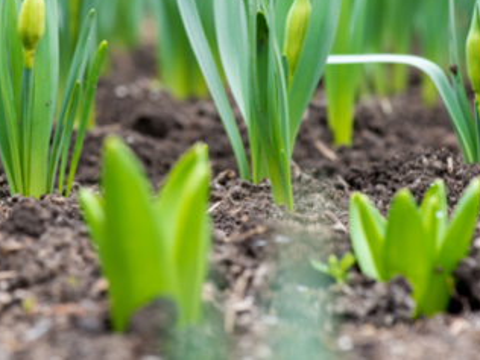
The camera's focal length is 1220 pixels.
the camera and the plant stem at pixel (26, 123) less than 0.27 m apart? No.
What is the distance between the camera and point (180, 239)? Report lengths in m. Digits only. 0.51
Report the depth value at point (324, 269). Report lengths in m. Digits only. 0.56
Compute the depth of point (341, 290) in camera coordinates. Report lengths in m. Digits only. 0.56
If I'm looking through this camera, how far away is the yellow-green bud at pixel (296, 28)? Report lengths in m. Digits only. 0.67
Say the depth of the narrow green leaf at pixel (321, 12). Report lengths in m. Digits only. 0.68
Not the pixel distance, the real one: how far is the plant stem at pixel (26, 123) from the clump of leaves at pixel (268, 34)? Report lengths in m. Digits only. 0.14
